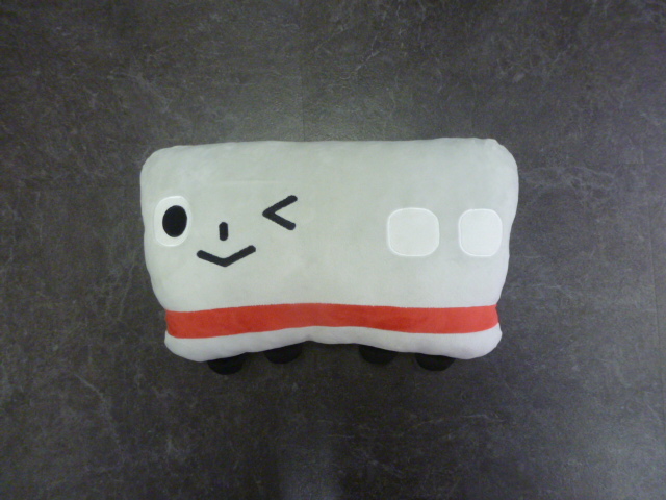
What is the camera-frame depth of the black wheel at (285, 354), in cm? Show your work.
Edges: (265, 356), (302, 347)
Physical span across the view: about 4.6 cm
Apparent span = sqrt((302 - 265)^2 + (356 - 347)^2) = 38 px
Focal length: about 460 px
Distance from the camera = focal length * physical span / apparent span = 460 * 4.6 / 38 = 55.7 cm
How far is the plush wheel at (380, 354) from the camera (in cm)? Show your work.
Edges: (358, 348), (395, 356)
Physical span across the view: about 4.5 cm
Apparent span = sqrt((395 - 358)^2 + (356 - 348)^2) = 38 px
Distance from the camera = focal length * physical span / apparent span = 460 * 4.5 / 38 = 54.5 cm
